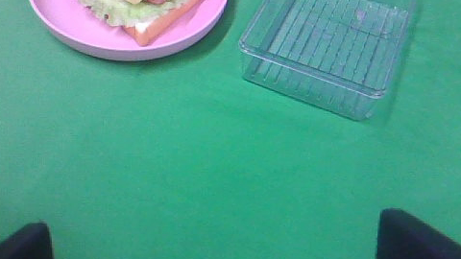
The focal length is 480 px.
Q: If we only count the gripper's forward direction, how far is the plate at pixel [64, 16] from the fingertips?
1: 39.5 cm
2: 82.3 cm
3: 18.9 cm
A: 1
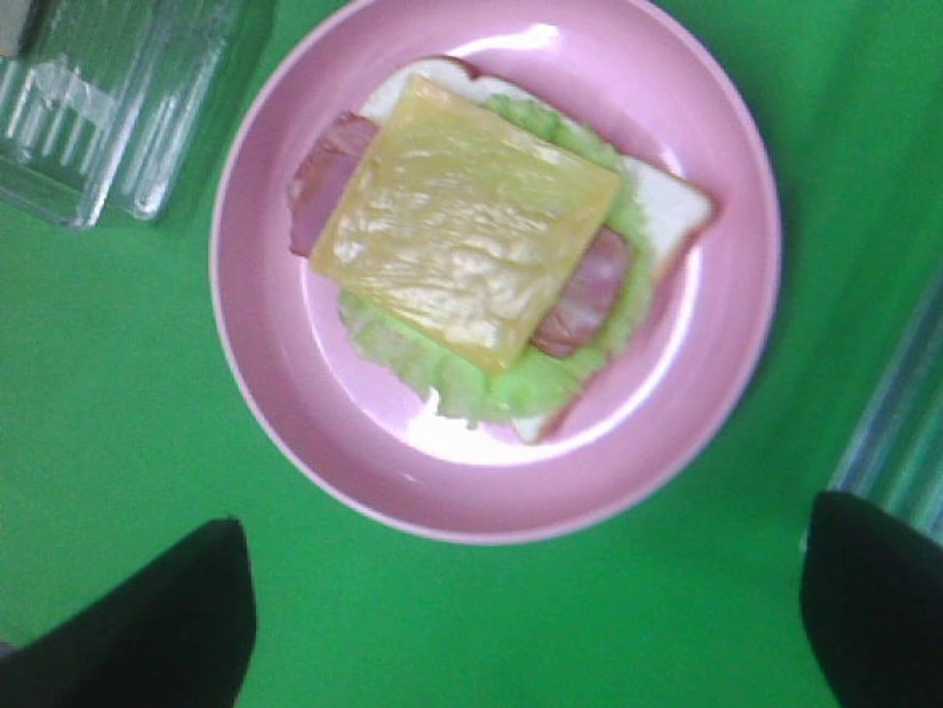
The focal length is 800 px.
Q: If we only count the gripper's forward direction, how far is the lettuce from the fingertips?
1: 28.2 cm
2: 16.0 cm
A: 2
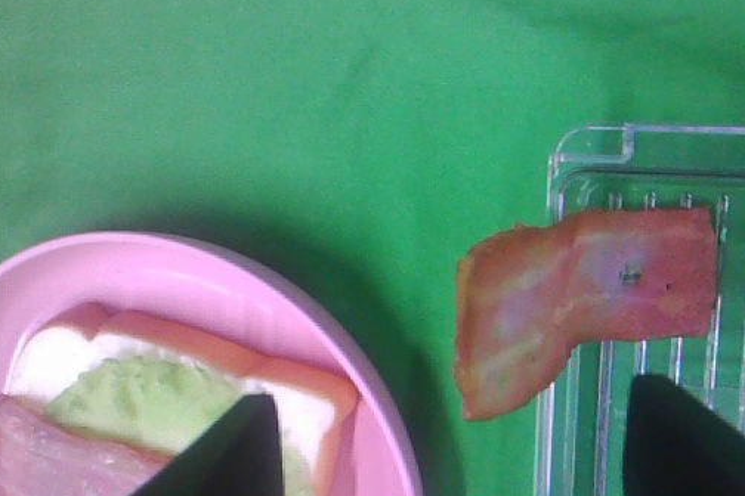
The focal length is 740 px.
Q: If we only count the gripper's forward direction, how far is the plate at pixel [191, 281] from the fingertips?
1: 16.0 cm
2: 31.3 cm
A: 1
